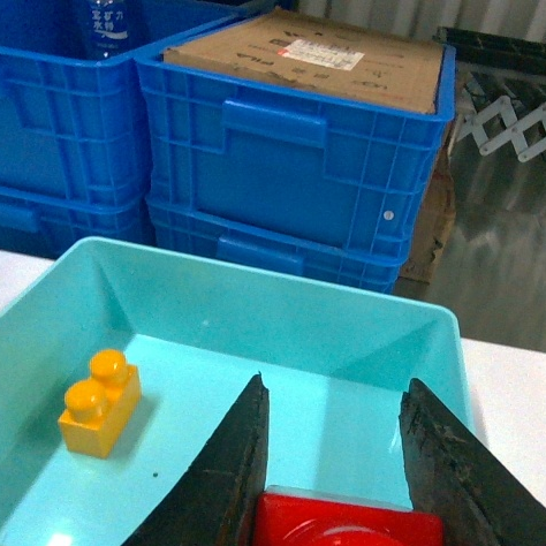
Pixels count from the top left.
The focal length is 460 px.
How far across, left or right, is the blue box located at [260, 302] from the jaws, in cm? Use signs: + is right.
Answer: -3.8
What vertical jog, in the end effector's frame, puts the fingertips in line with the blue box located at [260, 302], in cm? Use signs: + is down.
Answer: 13.7
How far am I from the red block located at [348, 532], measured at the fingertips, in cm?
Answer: 3.4
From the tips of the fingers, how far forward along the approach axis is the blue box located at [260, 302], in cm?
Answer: 25.5
